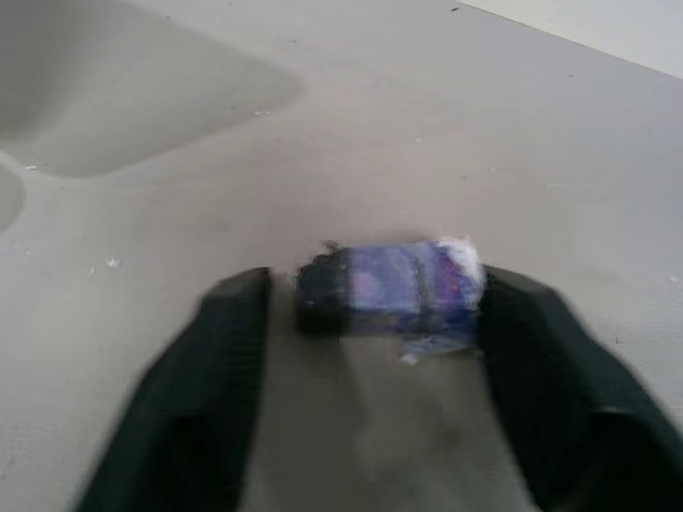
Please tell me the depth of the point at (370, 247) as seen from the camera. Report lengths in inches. 3.7 in.
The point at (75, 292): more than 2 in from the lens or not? Yes.
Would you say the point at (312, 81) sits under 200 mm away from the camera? Yes.
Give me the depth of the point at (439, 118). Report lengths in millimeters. 144 mm.
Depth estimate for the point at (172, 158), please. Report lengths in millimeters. 124 mm.
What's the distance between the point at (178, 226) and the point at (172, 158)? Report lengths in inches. 1.0 in.
